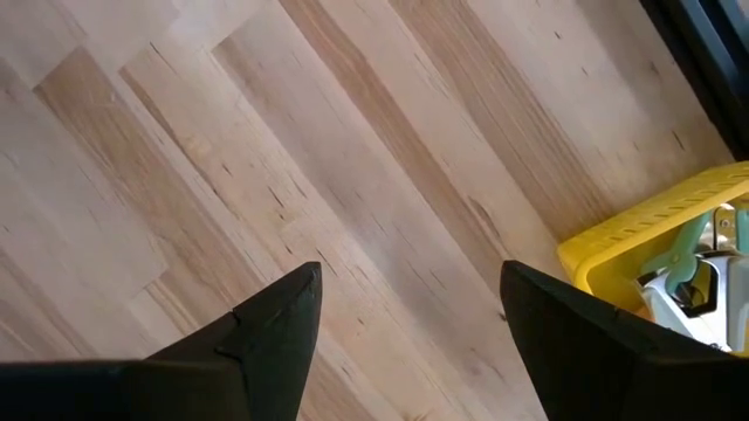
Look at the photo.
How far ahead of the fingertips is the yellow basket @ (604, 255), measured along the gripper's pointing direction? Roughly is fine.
About 0.04 m
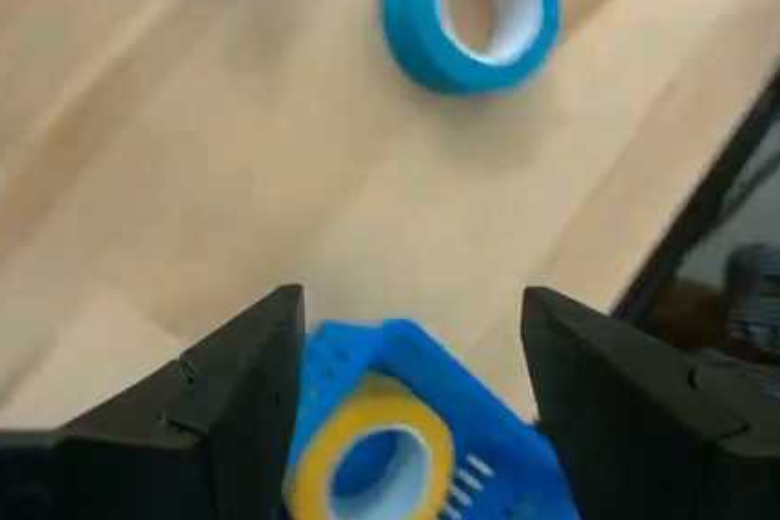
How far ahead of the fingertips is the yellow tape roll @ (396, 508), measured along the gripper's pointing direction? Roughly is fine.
About 0.07 m
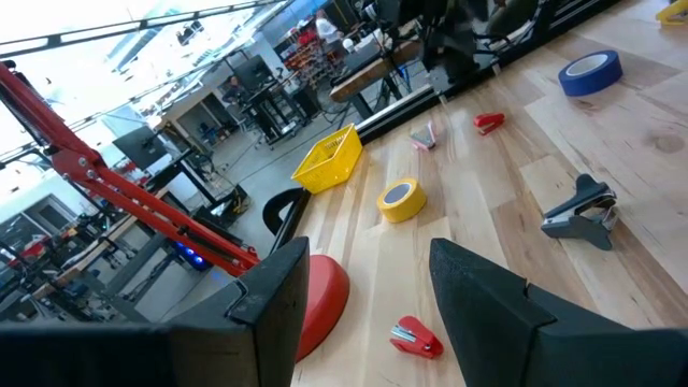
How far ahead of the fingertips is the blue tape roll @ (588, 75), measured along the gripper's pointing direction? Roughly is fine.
About 0.34 m
